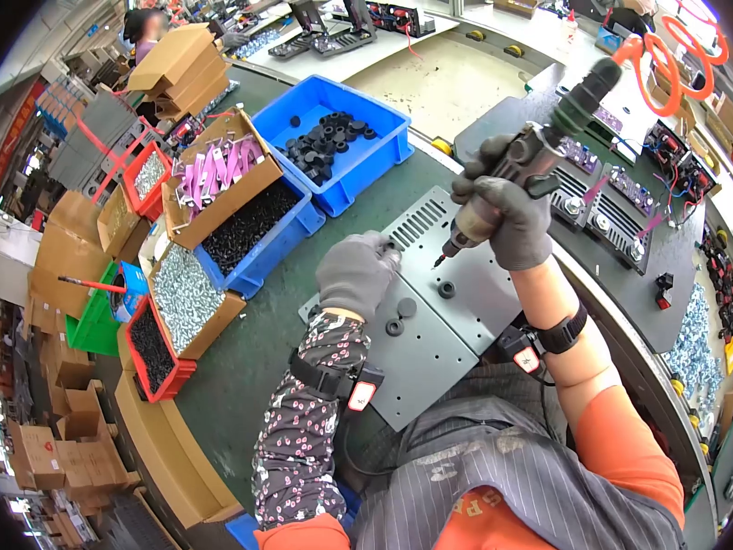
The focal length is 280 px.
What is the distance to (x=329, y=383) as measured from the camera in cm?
28.1

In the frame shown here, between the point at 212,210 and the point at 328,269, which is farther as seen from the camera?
the point at 212,210

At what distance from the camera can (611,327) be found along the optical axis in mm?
344

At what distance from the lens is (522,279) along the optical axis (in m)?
0.25

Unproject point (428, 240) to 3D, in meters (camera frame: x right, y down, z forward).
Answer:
(0.091, -0.050, 0.408)

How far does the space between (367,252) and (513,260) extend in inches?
6.37

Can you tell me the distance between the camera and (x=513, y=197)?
0.19 meters

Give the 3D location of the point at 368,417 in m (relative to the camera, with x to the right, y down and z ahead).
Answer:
(0.001, 0.203, 0.366)

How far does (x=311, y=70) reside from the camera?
0.67m

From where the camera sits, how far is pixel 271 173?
405mm

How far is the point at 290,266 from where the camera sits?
18.13 inches

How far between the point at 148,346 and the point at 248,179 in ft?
1.35

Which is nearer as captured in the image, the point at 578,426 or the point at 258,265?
the point at 578,426

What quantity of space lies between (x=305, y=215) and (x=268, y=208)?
0.09m

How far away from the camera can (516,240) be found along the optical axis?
0.21 meters

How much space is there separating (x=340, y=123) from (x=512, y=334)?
497mm

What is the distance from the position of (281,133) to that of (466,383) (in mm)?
675

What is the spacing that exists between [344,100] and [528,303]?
50.3 cm

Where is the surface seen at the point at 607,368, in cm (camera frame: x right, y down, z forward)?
(29.1, 11.1, 23.2)

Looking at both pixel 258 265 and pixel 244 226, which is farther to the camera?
pixel 244 226

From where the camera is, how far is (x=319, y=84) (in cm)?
50.9

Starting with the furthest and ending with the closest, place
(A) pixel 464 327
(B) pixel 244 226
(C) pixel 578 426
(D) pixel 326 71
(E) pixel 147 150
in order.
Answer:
1. (D) pixel 326 71
2. (E) pixel 147 150
3. (B) pixel 244 226
4. (A) pixel 464 327
5. (C) pixel 578 426

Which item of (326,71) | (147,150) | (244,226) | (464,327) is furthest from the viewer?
(326,71)
